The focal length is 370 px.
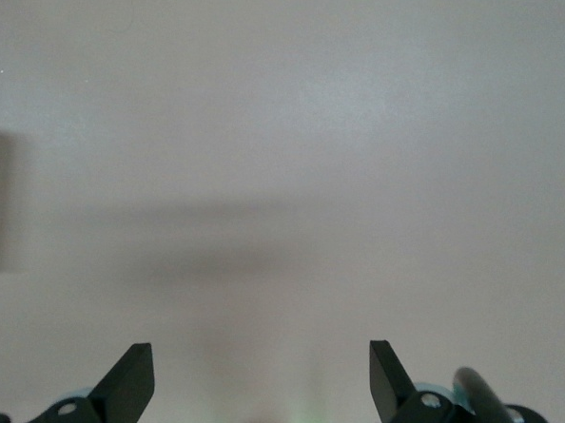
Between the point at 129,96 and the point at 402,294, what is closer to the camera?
the point at 129,96

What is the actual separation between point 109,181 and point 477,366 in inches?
29.06

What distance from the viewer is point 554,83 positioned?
0.57m

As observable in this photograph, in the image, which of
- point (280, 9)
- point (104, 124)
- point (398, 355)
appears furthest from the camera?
point (398, 355)

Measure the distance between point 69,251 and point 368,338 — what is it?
0.56m

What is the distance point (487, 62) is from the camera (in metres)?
0.57

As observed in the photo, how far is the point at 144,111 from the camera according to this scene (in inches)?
24.03

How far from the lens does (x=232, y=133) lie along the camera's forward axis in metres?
0.61

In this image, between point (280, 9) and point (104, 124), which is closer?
point (280, 9)

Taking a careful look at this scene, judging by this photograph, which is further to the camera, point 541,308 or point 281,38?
point 541,308

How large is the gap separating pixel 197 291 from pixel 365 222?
0.32 meters

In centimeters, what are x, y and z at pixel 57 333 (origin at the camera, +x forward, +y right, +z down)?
(69.1, -42.5, 23.0)

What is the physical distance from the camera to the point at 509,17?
22.06 inches

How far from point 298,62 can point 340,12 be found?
98mm

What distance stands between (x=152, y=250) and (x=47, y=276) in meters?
0.21

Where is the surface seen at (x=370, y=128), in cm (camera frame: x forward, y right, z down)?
(59.9, 14.4, -13.5)

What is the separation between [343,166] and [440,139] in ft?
0.54

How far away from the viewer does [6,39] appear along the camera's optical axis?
1.964ft

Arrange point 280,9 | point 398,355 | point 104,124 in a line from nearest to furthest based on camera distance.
1. point 280,9
2. point 104,124
3. point 398,355

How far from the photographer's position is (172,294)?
2.187 ft

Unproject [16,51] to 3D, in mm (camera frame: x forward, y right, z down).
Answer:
(601, -434, -261)

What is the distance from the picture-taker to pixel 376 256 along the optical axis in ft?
2.09

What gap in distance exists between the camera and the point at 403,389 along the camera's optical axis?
0.11m
